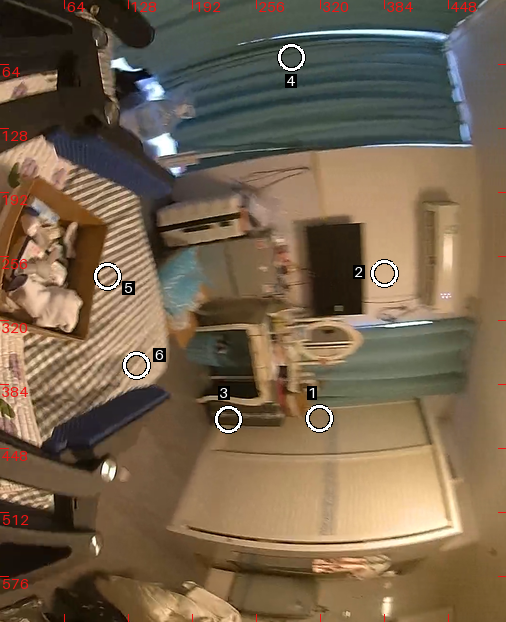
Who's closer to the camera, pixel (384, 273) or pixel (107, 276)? pixel (107, 276)
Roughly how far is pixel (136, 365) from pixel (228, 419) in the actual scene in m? 2.02 m
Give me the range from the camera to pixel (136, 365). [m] 0.67 m
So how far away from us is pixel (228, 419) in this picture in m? 2.50 m
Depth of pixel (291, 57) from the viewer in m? 1.53 m
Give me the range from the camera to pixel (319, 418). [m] 2.59 m
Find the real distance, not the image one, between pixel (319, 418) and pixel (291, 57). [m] 3.05 m
